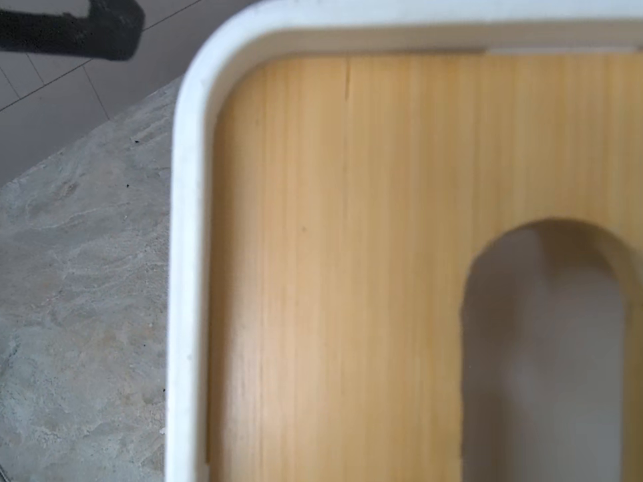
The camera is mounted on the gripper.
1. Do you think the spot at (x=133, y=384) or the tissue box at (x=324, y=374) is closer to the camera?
tissue box at (x=324, y=374)
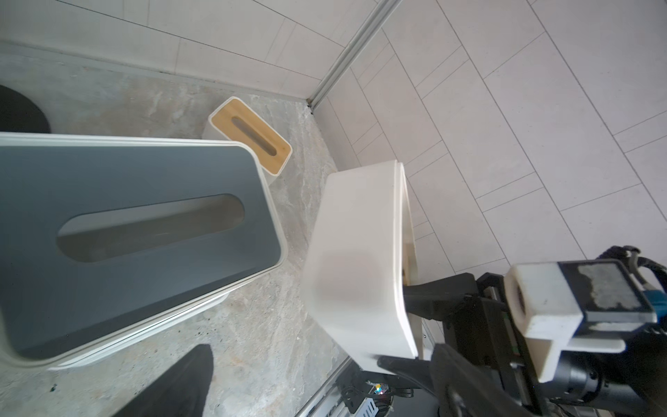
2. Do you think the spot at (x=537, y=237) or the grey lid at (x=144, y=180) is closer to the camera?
grey lid at (x=144, y=180)
